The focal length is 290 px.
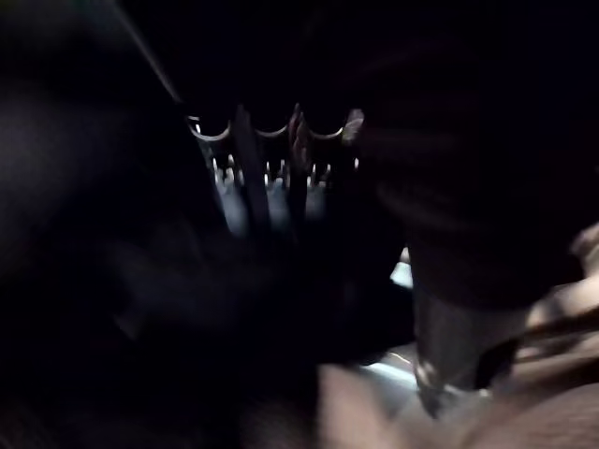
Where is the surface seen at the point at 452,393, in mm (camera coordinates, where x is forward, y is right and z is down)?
(83, 41, 43)

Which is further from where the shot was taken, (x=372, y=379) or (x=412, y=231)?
(x=372, y=379)

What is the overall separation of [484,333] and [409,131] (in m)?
0.05

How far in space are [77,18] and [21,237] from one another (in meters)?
0.07

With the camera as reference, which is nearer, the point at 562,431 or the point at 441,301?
the point at 441,301

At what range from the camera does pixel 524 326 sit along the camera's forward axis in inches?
2.55

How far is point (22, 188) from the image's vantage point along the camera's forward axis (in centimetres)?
8.9

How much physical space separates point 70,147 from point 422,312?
0.357 feet

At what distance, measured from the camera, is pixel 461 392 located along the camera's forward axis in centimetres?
8.2

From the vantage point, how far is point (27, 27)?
7.3 centimetres

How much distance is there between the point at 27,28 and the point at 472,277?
123 mm

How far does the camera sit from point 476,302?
0.06 meters

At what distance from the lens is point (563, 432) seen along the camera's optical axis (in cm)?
10.9

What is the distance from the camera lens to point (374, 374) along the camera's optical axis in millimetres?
124

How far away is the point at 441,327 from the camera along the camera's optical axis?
0.237 ft

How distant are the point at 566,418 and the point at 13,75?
21.2 cm

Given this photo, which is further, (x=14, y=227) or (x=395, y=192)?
(x=14, y=227)

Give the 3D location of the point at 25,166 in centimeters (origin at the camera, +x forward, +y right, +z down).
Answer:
(8.5, -8.1, -2.2)

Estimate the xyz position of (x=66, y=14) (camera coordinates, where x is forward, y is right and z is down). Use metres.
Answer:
(0.074, -0.061, -0.058)

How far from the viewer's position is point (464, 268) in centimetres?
6.1
